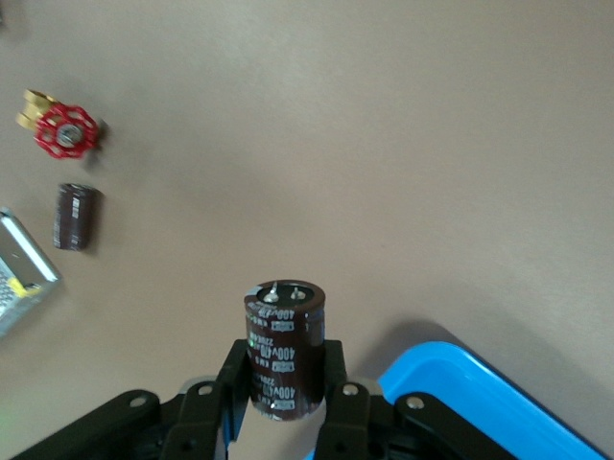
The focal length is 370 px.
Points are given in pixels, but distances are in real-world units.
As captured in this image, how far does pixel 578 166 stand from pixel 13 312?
537mm

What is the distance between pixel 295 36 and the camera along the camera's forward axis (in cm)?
31.2

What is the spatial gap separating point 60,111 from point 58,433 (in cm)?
31.2

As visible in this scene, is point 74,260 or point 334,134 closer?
point 334,134

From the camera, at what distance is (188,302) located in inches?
14.38

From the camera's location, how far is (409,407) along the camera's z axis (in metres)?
0.11

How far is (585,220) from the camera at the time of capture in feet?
0.95

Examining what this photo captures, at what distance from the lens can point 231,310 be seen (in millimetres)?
357

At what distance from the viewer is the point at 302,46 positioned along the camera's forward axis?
1.024 ft

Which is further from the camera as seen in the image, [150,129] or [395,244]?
[150,129]

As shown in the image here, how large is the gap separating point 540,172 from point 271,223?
225mm

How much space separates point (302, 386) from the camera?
0.435 ft

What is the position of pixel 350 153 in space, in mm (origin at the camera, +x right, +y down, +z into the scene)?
(35, -68, 317)

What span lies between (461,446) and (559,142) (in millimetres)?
278

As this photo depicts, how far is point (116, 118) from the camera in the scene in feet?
1.16

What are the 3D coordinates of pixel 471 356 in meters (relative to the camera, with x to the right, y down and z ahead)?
(0.126, 0.096, 0.289)

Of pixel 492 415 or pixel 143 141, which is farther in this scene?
pixel 143 141
